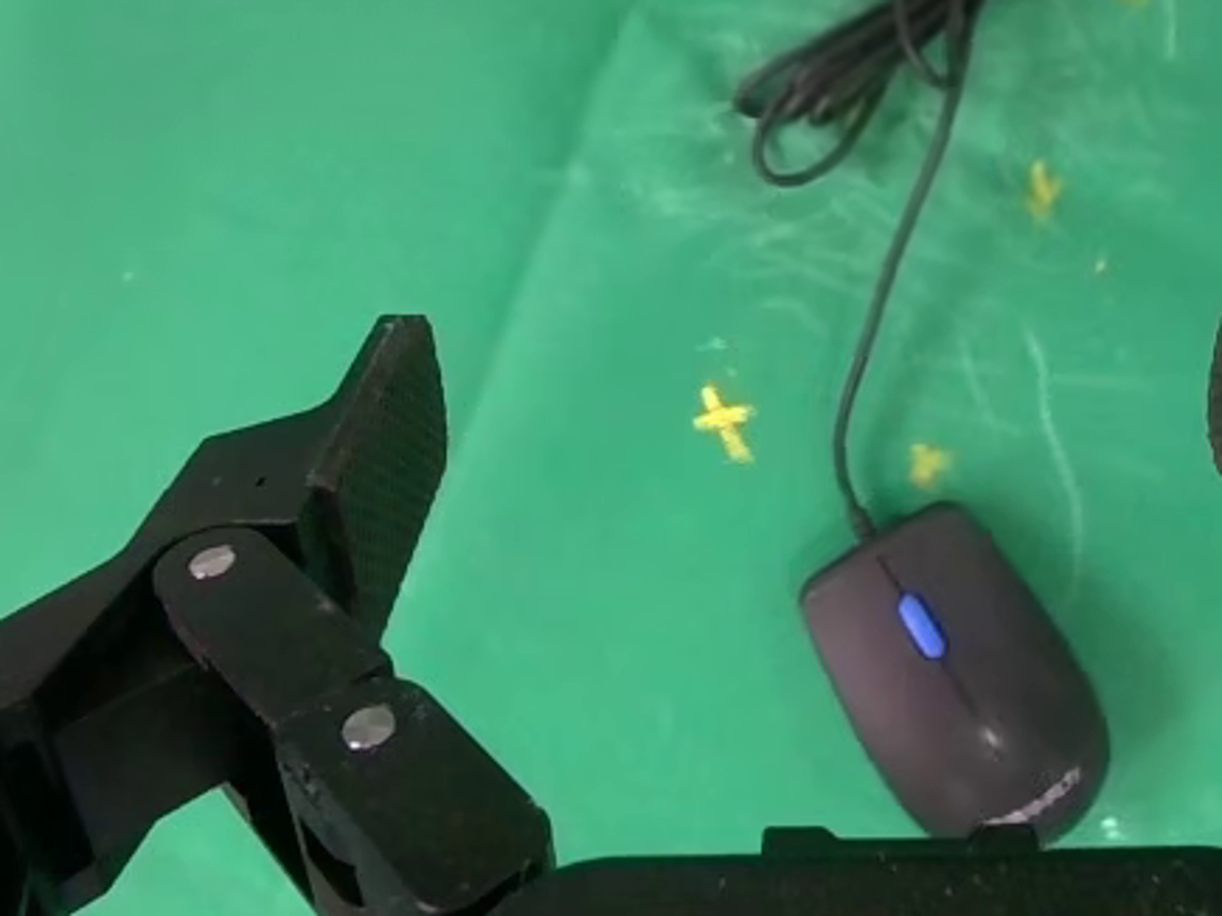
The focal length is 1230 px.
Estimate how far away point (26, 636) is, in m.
0.09
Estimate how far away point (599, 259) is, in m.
0.30
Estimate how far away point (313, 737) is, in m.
0.08
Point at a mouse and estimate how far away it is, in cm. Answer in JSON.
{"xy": [959, 675], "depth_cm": 31.6}
